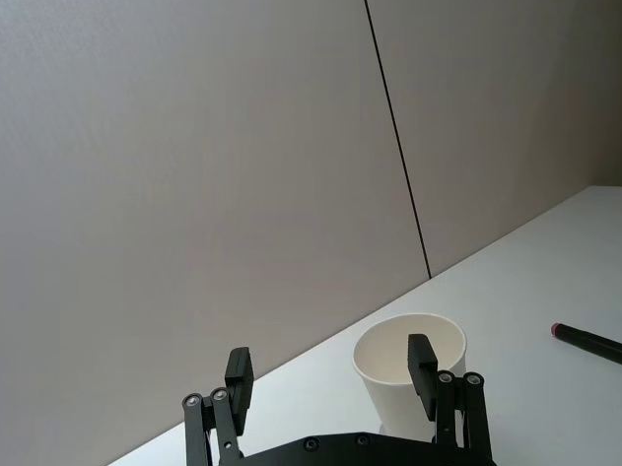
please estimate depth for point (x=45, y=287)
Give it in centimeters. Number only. 40.0
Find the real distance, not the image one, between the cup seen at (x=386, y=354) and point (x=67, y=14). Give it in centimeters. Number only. 43.9
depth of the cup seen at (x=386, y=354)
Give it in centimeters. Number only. 34.2
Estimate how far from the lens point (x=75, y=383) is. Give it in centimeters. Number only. 42.8
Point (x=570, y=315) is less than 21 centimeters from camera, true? No.
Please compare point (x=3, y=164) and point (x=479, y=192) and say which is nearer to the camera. point (x=3, y=164)
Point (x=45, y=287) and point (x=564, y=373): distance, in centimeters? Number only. 53.6
